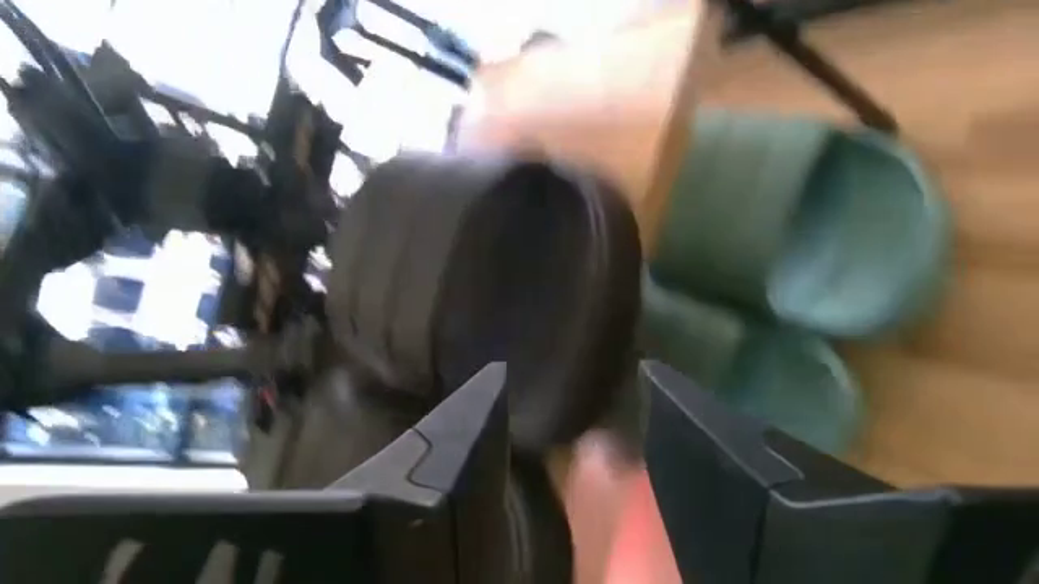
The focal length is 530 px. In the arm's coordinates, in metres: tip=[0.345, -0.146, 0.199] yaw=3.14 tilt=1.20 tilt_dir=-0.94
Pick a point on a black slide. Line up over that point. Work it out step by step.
Black slide: at (487, 284)
Where the gripper would land: (982, 475)
Offset right in the image ≈ -0.071 m
Offset up in the image ≈ 0.062 m
Image right, in the arm's axes = (cos(yaw), sin(yaw)) = (cos(3.14), sin(3.14)) = (-1.000, 0.002)
Image up, in the arm's axes = (-sin(yaw), cos(yaw)) = (-0.002, -1.000)
Move = offset right × image right + offset up × image up = -0.071 × (-1.000, 0.002) + 0.062 × (-0.002, -1.000) = (0.071, -0.062) m
New position = tip + move = (0.345, -0.146) + (0.071, -0.062) = (0.416, -0.208) m
Length of the move = √(0.071² + (-0.062)²) = 0.094 m
Lined up to begin with (within 0.02 m)? 0.094 ≥ 0.02, so no
